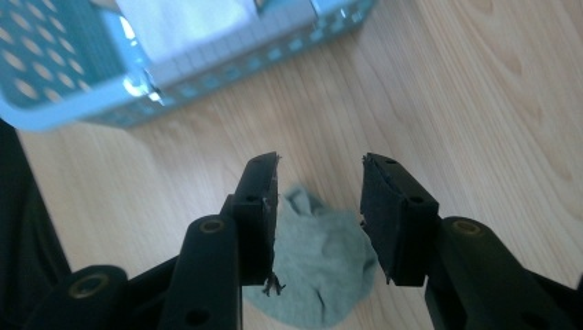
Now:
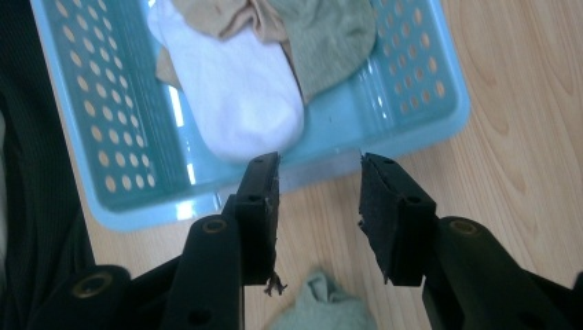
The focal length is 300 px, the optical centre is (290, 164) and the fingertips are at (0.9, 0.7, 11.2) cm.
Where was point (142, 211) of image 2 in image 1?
[65, 102]
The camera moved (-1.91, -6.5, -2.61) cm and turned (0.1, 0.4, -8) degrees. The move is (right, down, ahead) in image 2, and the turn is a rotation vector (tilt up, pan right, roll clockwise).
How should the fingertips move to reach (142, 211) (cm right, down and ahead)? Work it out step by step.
Same point in image 1: (65, 102)
Lens distortion: small
Without the rotation = (65, 102) rotated by (-0.1, -0.4, 8) degrees = (73, 71)
Shift in y = 71 - 211 = -140 px
Pixels from centre = 71 - 164 = -93 px
Depth = (focal length * move down - pixels from centre * move ahead) / shift = (300 * (-6.5) - (-93) * (-2.61)) / (-140) = (-1950 - 242.73) / (-140) = -2192.73 / (-140) = 15.7 cm
Right of the camera = (x - centre x) * depth / focal length = (142 - 290) * 15.7 / 300 = -7.7 cm
Down from the camera = (y - centre y) * depth / focal length = (211 - 164) * 15.7 / 300 = 2.5 cm
From the fingertips = (right, down, depth) - fingertips = (-7.7, 2.5, 15.7) - (0.9, 0.7, 11.2) = (-8.6, 1.8, 4.5) cm
Between the fingers? no
